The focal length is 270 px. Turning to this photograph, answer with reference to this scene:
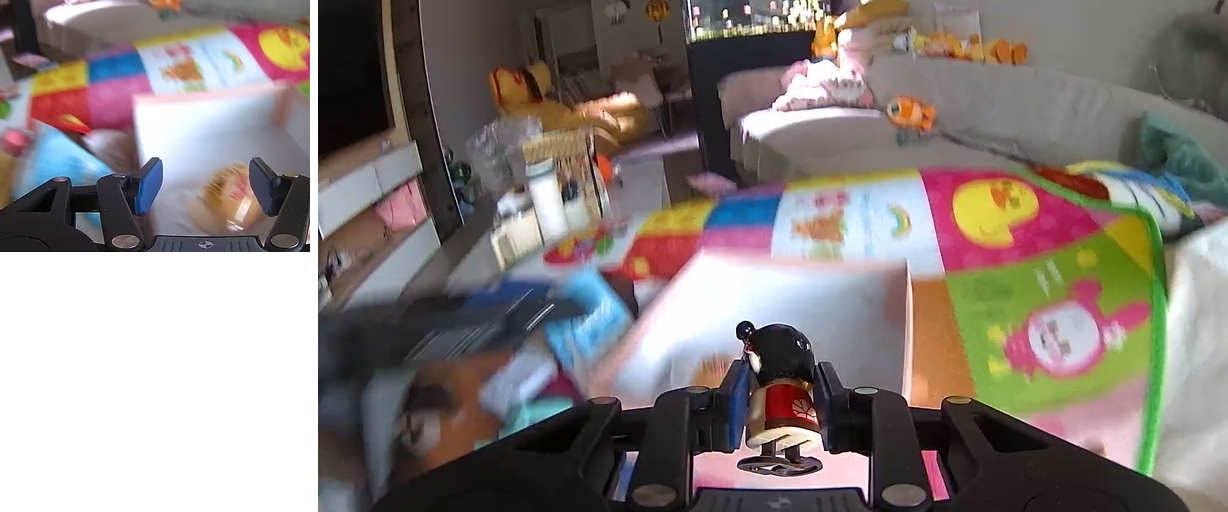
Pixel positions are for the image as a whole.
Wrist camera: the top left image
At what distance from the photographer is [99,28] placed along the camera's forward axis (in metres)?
1.168

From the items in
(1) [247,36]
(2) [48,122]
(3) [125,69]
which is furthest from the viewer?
(1) [247,36]

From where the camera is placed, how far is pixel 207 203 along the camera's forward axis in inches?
7.99

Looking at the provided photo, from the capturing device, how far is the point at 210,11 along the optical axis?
4.129ft

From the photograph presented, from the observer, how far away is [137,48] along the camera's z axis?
49.6cm

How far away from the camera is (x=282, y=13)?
95.4 centimetres

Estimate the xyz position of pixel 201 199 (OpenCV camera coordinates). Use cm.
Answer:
(3.5, 6.0, 21.0)

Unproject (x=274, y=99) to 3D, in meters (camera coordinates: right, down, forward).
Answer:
(0.146, -0.032, 0.307)

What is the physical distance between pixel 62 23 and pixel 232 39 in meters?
1.163

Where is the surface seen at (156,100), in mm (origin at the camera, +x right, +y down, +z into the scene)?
(1, -27, 284)

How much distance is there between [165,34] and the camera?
1034 millimetres

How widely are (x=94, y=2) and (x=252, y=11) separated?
3.442 feet

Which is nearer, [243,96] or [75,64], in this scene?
[243,96]

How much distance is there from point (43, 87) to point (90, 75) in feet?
0.265

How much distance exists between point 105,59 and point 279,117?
30.7 cm

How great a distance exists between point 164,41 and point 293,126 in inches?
12.04

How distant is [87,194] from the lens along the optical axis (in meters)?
0.099

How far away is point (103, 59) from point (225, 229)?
1.211 ft

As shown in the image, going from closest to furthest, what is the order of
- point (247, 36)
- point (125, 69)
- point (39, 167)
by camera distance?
point (39, 167) < point (125, 69) < point (247, 36)

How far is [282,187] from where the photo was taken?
0.097 m

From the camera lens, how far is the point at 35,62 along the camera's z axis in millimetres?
1372

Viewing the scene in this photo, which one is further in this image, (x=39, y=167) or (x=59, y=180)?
(x=39, y=167)

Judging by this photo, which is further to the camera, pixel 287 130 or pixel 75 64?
pixel 75 64
